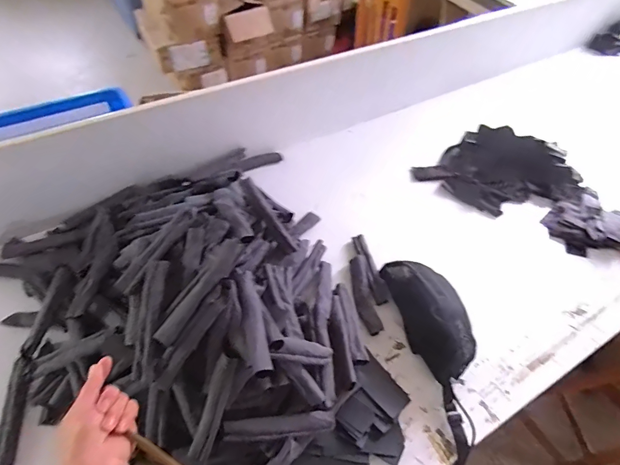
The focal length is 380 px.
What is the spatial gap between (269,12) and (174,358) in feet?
7.886

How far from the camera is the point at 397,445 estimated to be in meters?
0.683

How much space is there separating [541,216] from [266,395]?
2.927 ft

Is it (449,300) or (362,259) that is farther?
(362,259)

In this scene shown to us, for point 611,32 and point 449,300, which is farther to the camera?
point 611,32

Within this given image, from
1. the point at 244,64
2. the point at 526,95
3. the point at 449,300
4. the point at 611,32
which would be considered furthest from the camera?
the point at 244,64

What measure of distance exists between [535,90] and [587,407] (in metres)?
1.208

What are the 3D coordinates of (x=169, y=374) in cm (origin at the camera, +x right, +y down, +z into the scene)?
(-22.2, 22.4, 60.0)

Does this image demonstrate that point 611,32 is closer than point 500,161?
No

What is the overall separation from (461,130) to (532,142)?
0.703 feet

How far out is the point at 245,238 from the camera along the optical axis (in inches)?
27.26

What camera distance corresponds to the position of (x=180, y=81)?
2548 millimetres

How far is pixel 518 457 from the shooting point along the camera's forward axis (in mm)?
1416

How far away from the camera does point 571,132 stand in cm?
132.7

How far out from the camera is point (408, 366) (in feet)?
2.594

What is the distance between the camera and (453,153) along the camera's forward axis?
3.892ft

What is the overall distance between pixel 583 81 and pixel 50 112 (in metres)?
2.014

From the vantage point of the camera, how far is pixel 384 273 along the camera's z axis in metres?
0.896

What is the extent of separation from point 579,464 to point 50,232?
175.6cm

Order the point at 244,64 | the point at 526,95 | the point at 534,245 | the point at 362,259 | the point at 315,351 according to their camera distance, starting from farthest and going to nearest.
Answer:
the point at 244,64
the point at 526,95
the point at 534,245
the point at 362,259
the point at 315,351

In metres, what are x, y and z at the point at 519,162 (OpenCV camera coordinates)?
(0.623, -0.208, 1.130)

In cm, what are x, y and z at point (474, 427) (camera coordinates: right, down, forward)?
(30.5, 36.2, 70.6)

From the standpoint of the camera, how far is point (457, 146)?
3.947 ft
